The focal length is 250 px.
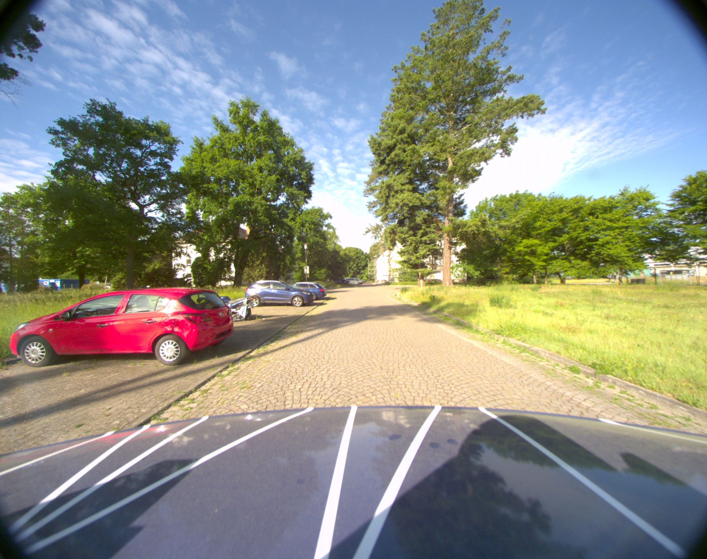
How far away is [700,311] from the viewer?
30.3ft

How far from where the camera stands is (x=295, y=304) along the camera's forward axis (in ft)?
48.9

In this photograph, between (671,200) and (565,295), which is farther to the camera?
(671,200)

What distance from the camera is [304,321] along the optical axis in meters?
10.6

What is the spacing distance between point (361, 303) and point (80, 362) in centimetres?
1314

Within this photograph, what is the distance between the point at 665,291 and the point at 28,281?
6238 centimetres

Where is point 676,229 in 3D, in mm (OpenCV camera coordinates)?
(25787, -4247, 19903)

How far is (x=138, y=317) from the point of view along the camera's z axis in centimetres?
503

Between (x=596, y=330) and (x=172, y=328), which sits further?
(x=596, y=330)

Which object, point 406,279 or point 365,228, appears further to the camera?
point 406,279

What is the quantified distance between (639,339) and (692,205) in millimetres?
26181

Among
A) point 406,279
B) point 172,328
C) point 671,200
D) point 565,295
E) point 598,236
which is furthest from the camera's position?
point 406,279

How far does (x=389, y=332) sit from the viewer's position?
24.9ft

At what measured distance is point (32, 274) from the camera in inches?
1268

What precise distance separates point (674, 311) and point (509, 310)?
640cm

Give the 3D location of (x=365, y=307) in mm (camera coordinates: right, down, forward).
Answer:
(599, 1488, 14575)

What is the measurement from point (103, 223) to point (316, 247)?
158 ft

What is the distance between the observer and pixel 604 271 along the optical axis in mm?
57530

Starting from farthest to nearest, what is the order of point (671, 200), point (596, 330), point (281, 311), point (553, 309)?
point (671, 200) > point (281, 311) > point (553, 309) > point (596, 330)

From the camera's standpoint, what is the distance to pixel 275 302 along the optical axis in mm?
14890

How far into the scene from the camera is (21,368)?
4.65 metres

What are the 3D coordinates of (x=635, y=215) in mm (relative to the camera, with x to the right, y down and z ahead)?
(27775, -6573, 24536)

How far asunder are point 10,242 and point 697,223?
2807 inches
